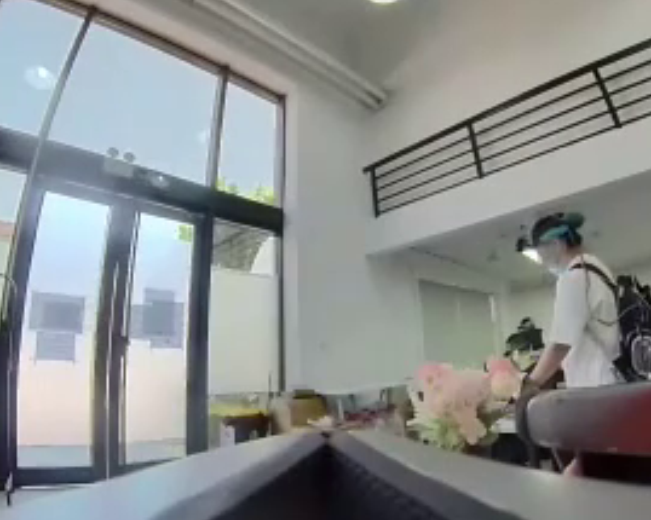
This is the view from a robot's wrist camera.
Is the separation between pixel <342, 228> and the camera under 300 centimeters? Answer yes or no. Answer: no
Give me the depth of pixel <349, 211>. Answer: Somewhere near 500.4 centimeters.
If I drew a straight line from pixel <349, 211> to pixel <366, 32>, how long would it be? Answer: ~300.0 centimeters
